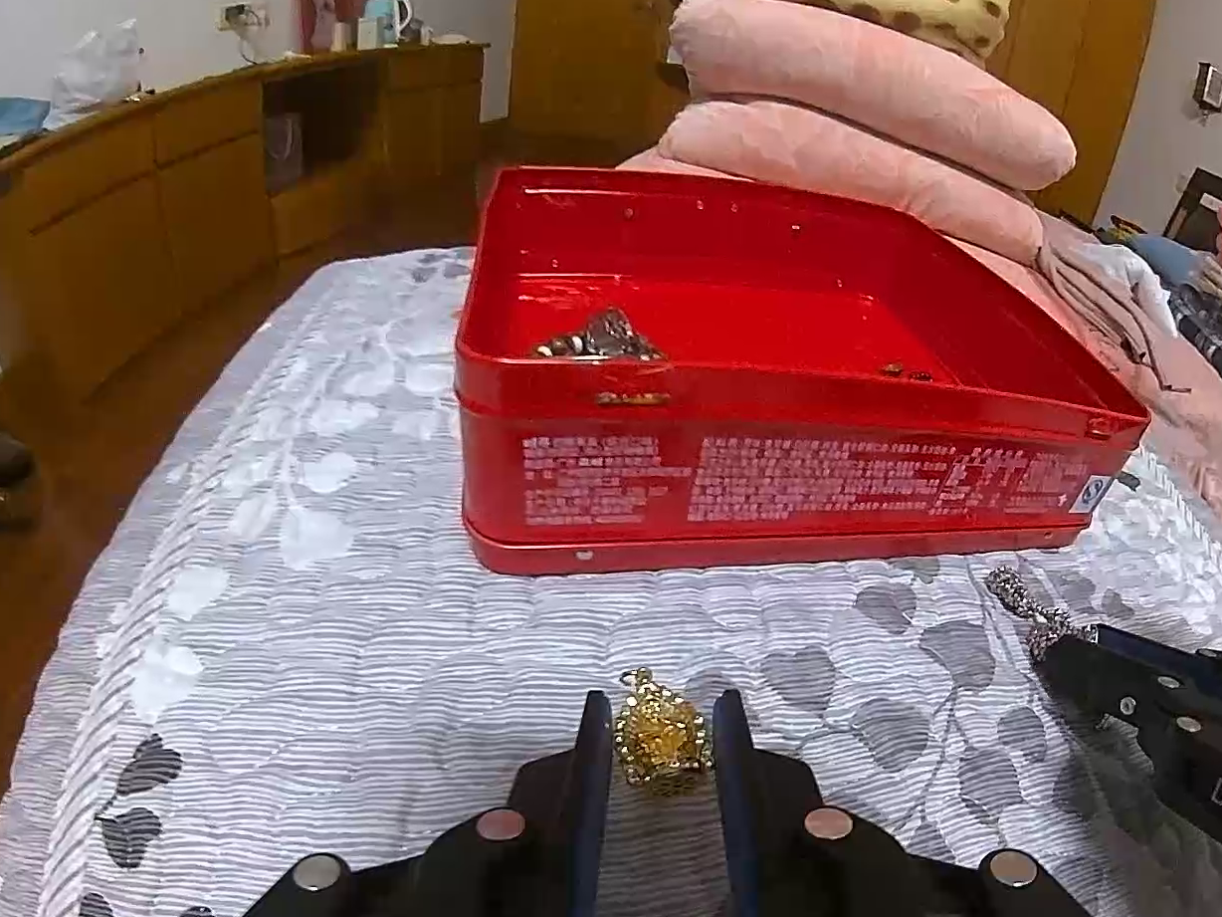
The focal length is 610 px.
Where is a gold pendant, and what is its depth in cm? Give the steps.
Location: (659, 733)
Edges: (662, 685), (662, 794)
Size in pixels = 794 − 685 = 109 px
Real size ≈ 2.4 cm
Distance = focal length × real size ÷ size in pixels = 610 × 2.4 ÷ 109 = 13.4 cm
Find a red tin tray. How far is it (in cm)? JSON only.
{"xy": [769, 441], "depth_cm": 15.2}
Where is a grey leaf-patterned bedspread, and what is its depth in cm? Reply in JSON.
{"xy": [289, 665], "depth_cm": 13.9}
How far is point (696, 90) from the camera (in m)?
0.797
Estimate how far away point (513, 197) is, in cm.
27.8
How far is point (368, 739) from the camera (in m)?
0.131
